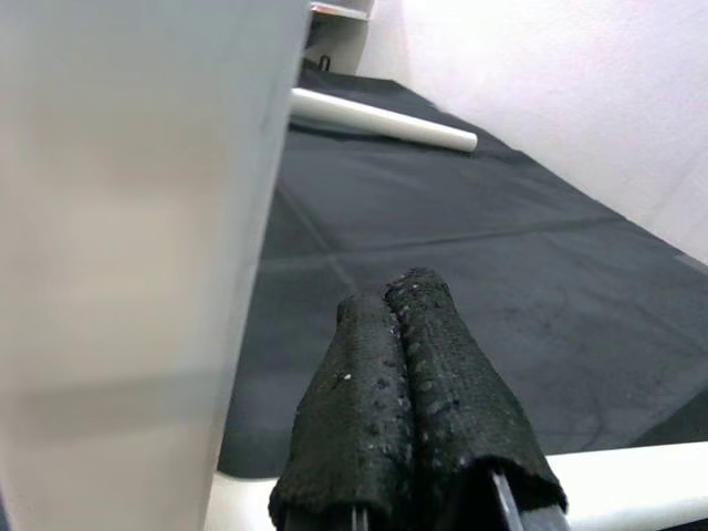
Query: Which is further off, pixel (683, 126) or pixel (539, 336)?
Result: Pixel (683, 126)
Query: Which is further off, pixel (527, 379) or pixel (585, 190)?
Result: Pixel (585, 190)
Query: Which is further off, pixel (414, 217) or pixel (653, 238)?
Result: Pixel (653, 238)
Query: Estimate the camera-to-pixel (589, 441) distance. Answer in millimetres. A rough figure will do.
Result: Around 244 mm
